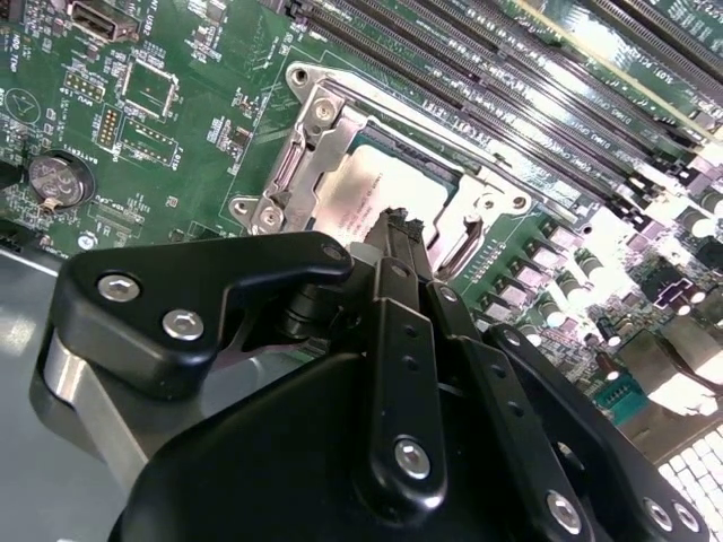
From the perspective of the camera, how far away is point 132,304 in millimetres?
71

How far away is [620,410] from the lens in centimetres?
22.0

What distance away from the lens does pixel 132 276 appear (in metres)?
0.08

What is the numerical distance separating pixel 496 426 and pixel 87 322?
69mm

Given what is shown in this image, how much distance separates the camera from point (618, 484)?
8.3 cm

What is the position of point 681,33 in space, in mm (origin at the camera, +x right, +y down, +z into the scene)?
(102, -75, 141)

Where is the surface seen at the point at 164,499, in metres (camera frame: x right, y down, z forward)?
(-0.023, 0.027, 0.051)

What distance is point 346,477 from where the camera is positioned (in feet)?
0.21

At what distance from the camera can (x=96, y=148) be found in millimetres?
168

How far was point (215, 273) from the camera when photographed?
0.09 metres

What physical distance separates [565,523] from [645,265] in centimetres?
15.8

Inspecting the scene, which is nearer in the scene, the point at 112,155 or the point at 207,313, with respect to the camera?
the point at 207,313

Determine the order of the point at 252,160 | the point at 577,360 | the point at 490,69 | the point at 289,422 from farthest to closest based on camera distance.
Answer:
the point at 577,360, the point at 252,160, the point at 490,69, the point at 289,422

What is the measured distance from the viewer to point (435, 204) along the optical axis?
16.7 centimetres

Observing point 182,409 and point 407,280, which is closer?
point 182,409

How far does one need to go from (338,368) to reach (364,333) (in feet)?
0.05

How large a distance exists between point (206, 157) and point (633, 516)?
16.4 cm

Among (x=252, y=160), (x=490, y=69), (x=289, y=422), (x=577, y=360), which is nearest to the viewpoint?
(x=289, y=422)

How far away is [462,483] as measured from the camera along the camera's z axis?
0.236 ft

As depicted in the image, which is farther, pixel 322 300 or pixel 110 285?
pixel 322 300

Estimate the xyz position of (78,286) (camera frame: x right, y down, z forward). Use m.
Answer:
(-0.044, 0.003, 0.069)

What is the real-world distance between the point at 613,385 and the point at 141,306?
0.23m
